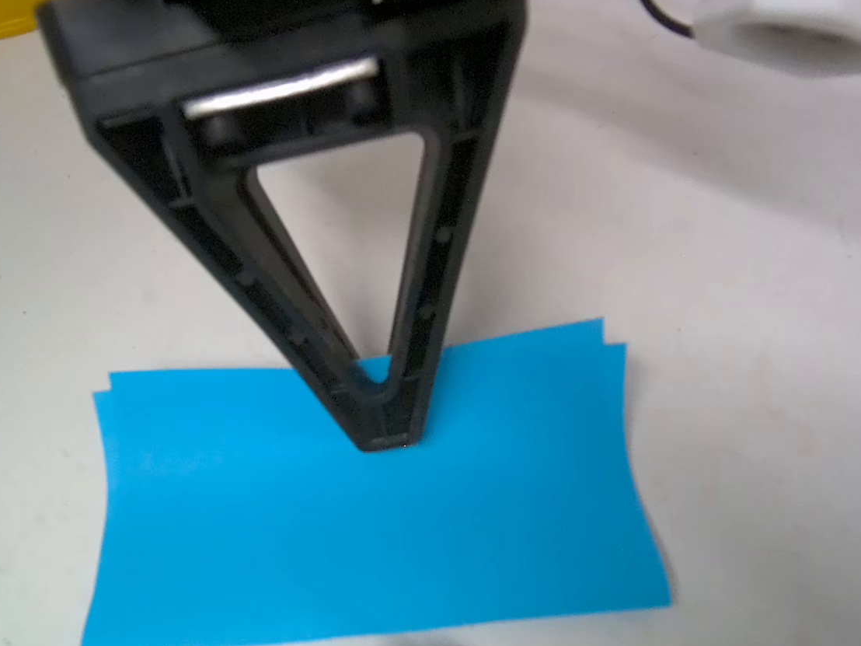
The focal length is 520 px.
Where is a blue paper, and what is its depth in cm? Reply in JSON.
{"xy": [273, 535], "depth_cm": 11.9}
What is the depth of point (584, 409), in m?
0.127
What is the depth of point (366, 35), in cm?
7.0
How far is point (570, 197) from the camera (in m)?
0.164
